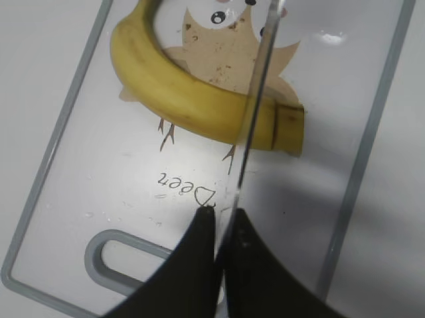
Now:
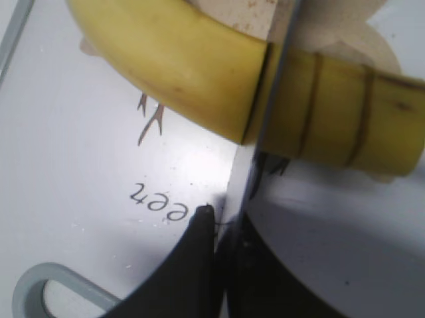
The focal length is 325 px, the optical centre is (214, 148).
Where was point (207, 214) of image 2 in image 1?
on the gripper
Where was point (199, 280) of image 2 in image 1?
on the gripper
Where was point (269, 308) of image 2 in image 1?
on the gripper
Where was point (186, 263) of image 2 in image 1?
on the gripper
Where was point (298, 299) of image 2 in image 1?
on the gripper
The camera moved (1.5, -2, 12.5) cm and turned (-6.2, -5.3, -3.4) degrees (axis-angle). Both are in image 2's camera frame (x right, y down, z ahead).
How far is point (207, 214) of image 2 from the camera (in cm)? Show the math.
Match in image 1: it moves with the camera, so can't triangulate
Depth by eye: about 11.4 cm
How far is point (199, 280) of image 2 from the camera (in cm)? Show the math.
Match in image 1: it moves with the camera, so can't triangulate
Depth by eye: about 7.5 cm
